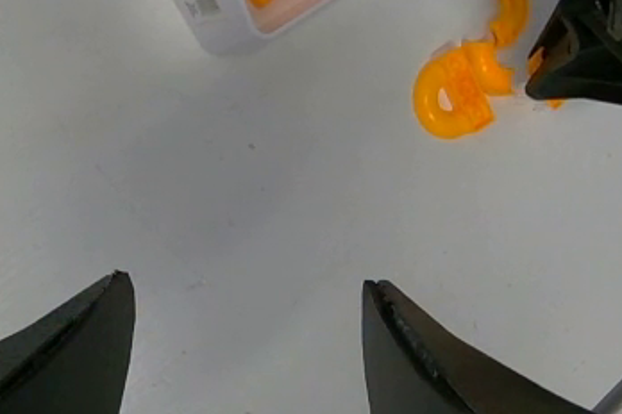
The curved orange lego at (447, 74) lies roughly 11.3 in from the fingertips.
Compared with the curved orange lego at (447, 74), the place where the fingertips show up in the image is lower.
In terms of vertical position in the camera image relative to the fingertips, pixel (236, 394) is further down.
